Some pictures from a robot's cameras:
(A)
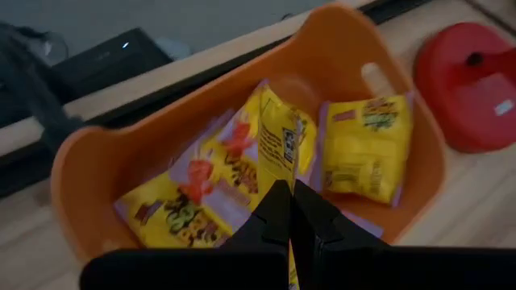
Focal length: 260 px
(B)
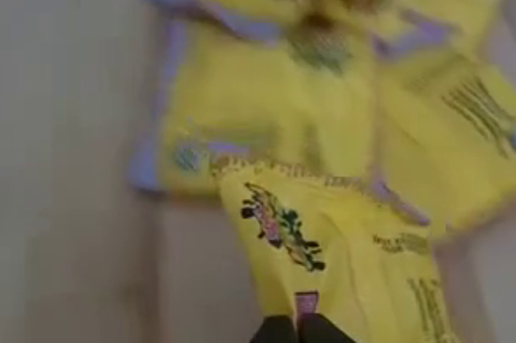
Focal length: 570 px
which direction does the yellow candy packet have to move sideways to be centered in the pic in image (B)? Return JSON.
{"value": "left"}
